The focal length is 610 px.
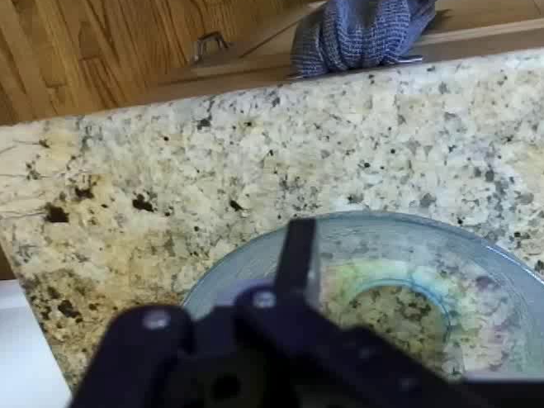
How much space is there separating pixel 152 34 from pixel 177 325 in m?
1.397

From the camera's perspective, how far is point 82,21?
4.788ft

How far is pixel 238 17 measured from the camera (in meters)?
1.349

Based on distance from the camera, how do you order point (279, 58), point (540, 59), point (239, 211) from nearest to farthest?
point (540, 59)
point (239, 211)
point (279, 58)

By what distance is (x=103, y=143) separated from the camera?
49.0cm

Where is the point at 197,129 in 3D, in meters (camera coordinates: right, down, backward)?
(-0.053, -0.055, -0.461)

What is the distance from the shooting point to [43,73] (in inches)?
61.08

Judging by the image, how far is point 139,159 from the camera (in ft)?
1.598

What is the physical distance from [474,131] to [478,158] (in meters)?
0.020

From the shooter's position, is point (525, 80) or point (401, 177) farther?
point (401, 177)

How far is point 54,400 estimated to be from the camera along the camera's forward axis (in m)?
1.379

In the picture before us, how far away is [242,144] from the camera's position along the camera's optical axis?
0.456 meters

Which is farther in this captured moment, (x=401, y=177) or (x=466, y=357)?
(x=466, y=357)

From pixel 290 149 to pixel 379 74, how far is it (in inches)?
3.34

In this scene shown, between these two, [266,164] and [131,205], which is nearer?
[266,164]

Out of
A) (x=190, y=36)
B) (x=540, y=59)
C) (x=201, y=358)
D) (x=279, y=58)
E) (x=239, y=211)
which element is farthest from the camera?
(x=190, y=36)

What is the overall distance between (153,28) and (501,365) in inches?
46.17

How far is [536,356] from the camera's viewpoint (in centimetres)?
43.0

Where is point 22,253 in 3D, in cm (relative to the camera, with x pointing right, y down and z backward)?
(-20.9, 4.2, -56.3)

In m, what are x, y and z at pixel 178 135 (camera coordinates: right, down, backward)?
(-0.067, -0.051, -0.468)

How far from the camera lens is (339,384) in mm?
87

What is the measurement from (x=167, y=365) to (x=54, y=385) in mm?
1448

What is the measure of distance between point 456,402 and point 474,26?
55.0cm
